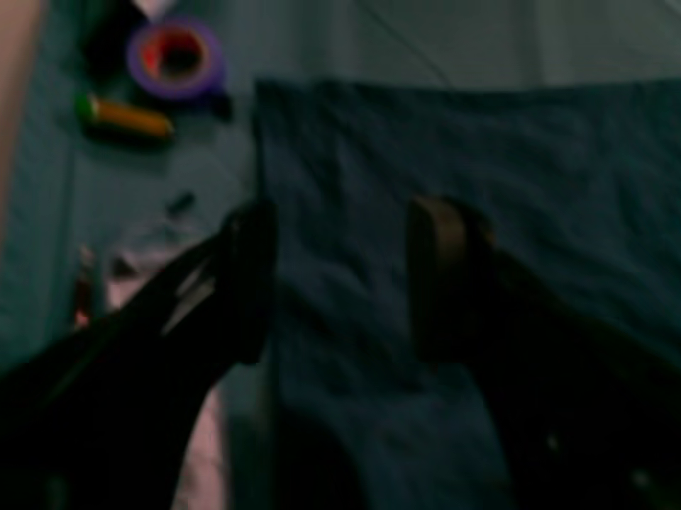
Prompt: What's the depth of the point at (306, 158) in this frame?
Response: 0.222 m

Prompt: Say whether the T-shirt at (531, 227) is located less than 0.1 m from the camera that shot this.
Response: no

Prompt: Give the 3D distance separating the T-shirt at (531, 227) and the point at (306, 158).
Response: 0.135 m

Prompt: I need to know if the point at (35, 205) is closer than 0.4 m to the camera.
Response: yes

Prompt: What's the range from the camera to the point at (488, 49)?
Response: 0.242 m

